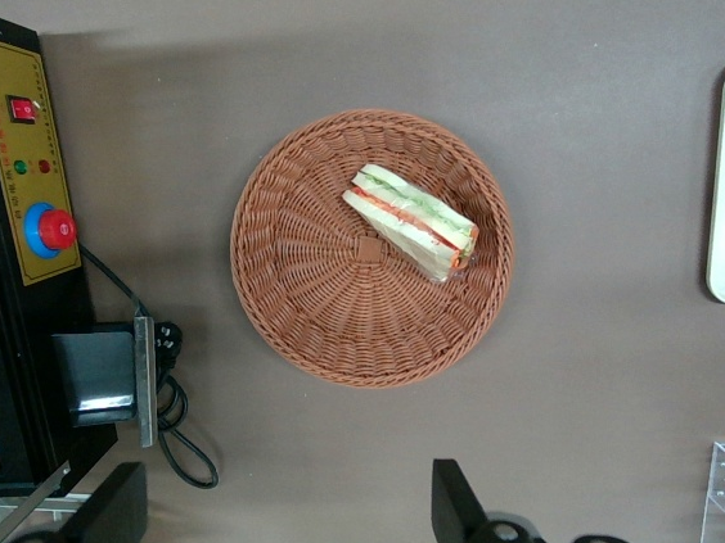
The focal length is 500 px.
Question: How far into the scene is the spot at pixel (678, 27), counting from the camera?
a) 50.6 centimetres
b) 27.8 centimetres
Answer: a

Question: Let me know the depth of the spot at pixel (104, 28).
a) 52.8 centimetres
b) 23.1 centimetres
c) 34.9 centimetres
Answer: a

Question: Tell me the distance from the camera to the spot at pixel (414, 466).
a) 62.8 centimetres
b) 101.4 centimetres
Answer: a

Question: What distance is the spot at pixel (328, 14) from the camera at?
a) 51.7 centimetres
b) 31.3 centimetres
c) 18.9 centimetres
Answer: a

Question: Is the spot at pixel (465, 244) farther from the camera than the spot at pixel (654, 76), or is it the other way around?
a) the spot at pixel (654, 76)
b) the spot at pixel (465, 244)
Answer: a

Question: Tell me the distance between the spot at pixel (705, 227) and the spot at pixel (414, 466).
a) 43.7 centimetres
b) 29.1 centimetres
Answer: a

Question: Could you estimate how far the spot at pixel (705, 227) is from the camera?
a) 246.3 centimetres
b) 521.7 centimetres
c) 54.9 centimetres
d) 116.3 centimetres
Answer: c

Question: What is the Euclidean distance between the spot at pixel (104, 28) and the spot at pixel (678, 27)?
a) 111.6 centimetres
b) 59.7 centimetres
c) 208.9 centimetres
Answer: b

